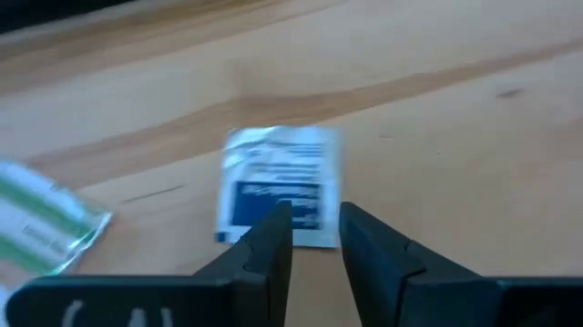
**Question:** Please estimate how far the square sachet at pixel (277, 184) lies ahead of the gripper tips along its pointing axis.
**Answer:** 0.019 metres

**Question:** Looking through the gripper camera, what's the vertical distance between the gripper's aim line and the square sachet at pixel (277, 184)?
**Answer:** 0.005 metres up

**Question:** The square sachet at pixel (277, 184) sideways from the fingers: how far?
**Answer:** 0.017 metres left

